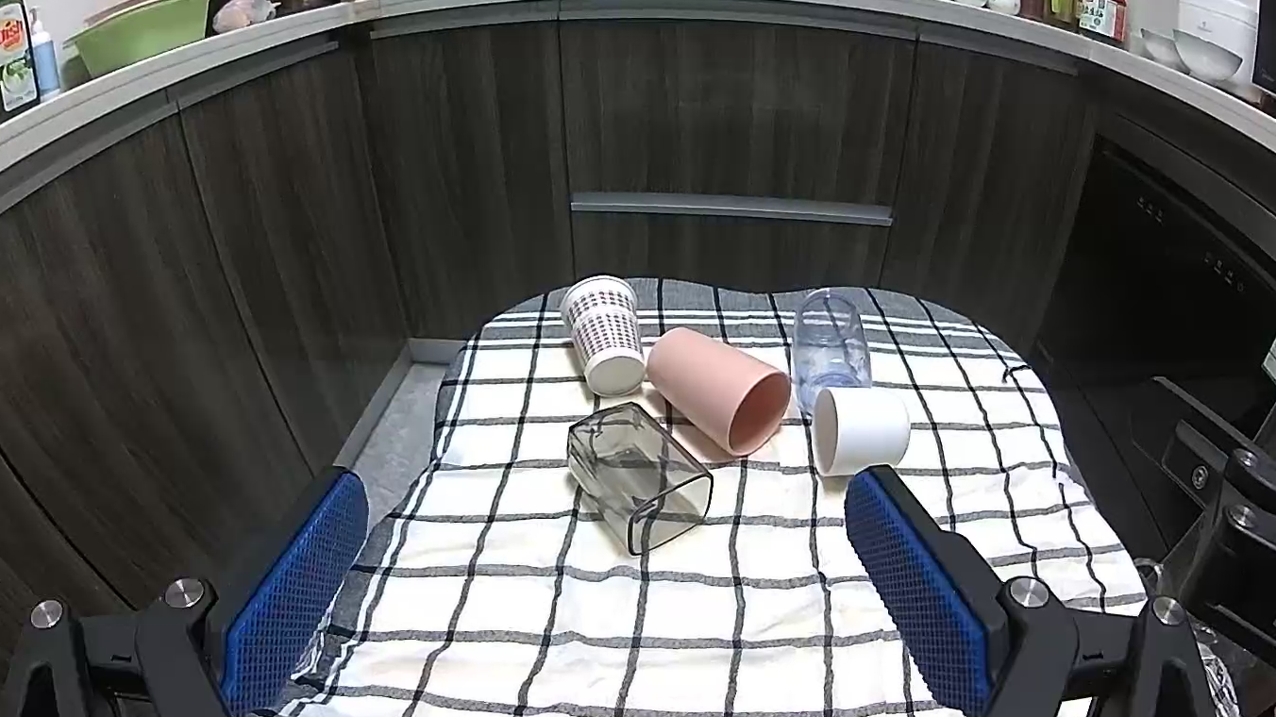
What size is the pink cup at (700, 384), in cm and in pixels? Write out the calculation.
True size ≈ 12.5 cm
Opposite edges: (647, 358), (780, 424)
Apparent size = √((780 − 647)² + (424 − 358)²) = 148 px
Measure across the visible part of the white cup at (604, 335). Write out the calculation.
True size ≈ 5.8 cm
Opposite edges: (576, 347), (638, 323)
Apparent size = √((638 − 576)² + (347 − 323)²) = 66 px
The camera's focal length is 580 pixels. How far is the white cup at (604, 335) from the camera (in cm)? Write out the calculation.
Distance = focal length × true size / apparent size = 580 × 5.8 / 66 = 51.0 cm
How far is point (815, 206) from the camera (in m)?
0.993
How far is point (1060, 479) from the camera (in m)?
0.378
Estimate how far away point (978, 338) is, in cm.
55.4
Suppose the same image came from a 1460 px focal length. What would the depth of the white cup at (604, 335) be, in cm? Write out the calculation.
Distance = focal length × true size / apparent size = 1460 × 5.8 / 66 = 128.3 cm
